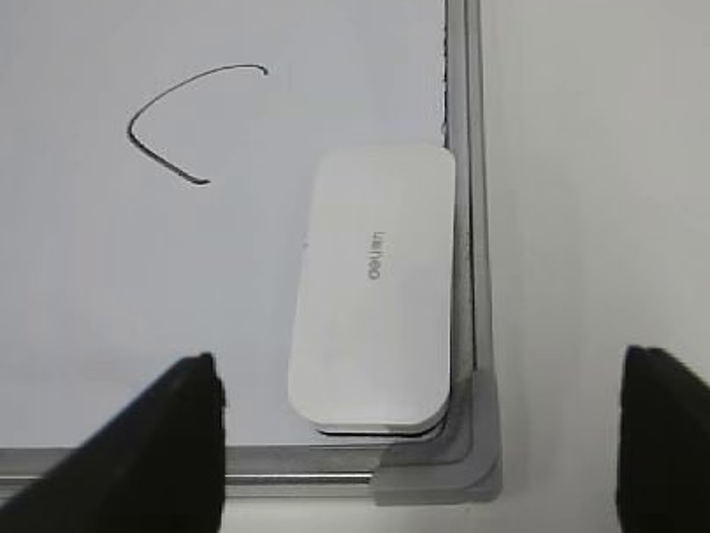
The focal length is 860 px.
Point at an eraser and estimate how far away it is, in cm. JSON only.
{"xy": [371, 289], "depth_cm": 34.8}
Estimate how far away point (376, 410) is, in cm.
31.4
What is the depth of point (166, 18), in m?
0.490
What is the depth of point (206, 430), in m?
0.110
